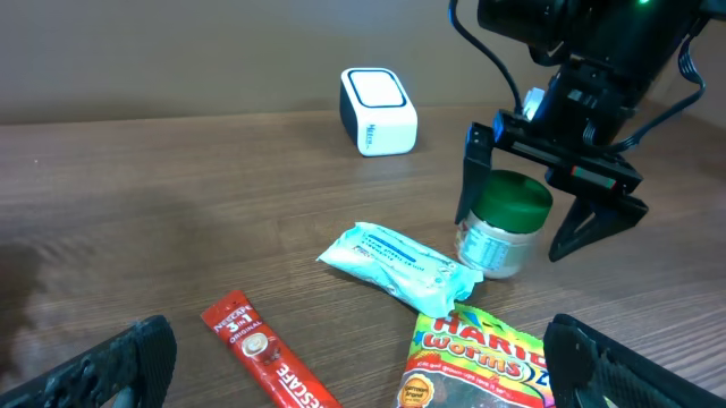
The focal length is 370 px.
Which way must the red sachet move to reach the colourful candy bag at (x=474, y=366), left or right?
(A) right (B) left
(A)

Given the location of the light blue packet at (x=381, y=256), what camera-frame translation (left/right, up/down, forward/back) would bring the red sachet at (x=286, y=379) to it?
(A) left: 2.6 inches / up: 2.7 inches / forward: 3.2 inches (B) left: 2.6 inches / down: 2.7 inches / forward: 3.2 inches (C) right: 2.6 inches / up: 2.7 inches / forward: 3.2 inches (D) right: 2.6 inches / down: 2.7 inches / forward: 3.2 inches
(C)

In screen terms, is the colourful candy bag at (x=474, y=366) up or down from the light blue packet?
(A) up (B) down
(B)

